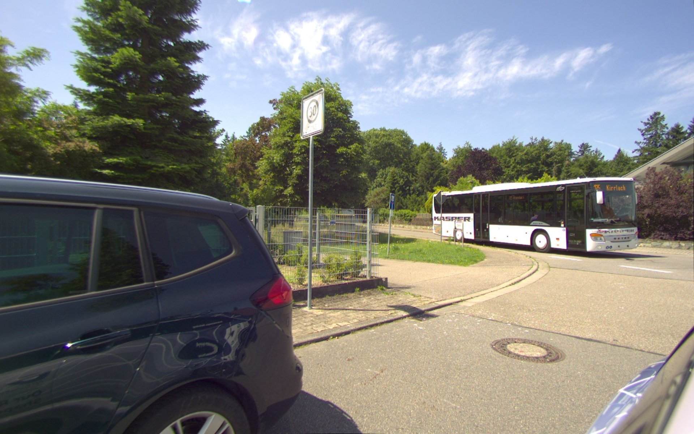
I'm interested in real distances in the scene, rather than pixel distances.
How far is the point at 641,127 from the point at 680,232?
252 ft

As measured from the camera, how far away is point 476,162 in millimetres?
57526

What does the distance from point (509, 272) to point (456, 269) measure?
1.41 m

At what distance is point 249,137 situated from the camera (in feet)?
99.3

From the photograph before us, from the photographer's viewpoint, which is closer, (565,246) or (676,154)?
(565,246)

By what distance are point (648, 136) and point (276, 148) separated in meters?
85.8

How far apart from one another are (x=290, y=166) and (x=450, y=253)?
1193 cm

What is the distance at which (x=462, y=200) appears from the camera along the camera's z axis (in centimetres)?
2473

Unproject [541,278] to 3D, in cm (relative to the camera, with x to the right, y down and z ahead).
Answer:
(492, 156, 888)

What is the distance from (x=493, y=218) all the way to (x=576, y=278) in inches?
422

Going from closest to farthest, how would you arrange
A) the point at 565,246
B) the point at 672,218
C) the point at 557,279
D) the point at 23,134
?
the point at 23,134
the point at 557,279
the point at 565,246
the point at 672,218

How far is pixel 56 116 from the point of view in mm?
7865

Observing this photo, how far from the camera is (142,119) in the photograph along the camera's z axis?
10.3 meters

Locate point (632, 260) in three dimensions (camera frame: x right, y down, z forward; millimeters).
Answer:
(10146, 1590, 12533)

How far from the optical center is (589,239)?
13791 millimetres

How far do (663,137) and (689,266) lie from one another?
282 ft

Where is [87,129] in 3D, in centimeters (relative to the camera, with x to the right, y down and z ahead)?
(-665, -209, 937)

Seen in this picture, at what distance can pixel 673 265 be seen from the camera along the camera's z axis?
11.2 meters

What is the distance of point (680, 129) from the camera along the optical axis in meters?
78.8

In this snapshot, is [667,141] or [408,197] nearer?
[408,197]

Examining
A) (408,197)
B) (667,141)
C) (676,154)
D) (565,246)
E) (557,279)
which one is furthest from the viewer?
(667,141)

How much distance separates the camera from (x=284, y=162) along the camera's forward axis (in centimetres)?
2115

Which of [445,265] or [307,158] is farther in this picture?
[307,158]
